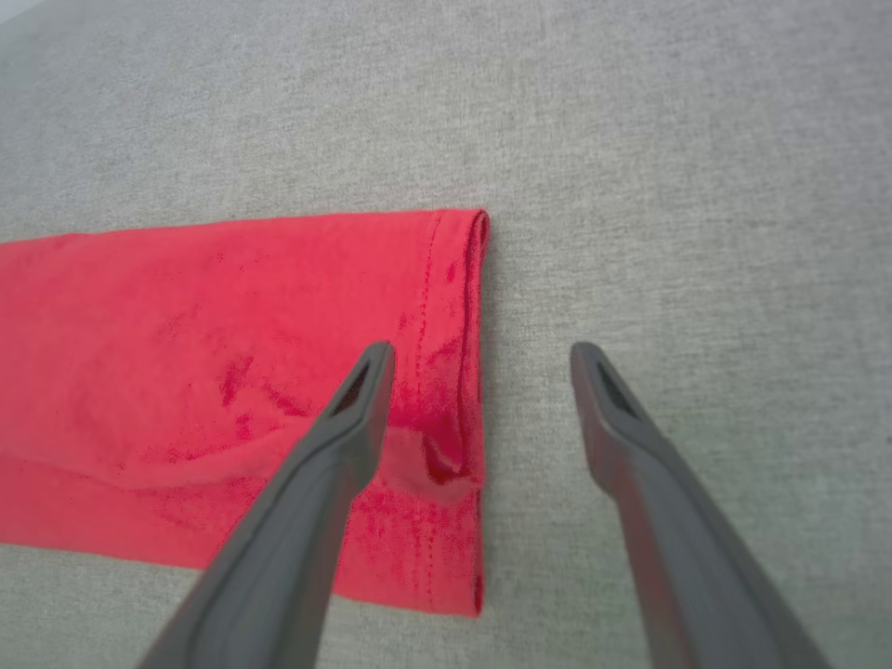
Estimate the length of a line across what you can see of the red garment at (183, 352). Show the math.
Physical size ≈ 12.9 cm
Endpoints: (180, 565), (185, 227)
Size in pixels = √((185 − 180)² + (565 − 227)²) = 338 px
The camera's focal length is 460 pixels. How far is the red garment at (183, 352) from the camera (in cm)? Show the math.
Distance = focal length × physical size / size in pixels = 460 × 12.9 / 338 = 17.6 cm
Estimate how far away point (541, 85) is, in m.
0.170
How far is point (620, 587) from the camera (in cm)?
12.5
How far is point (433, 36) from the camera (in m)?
0.193
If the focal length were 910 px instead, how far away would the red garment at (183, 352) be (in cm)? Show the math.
Distance = focal length × physical size / size in pixels = 910 × 12.9 / 338 = 34.7 cm
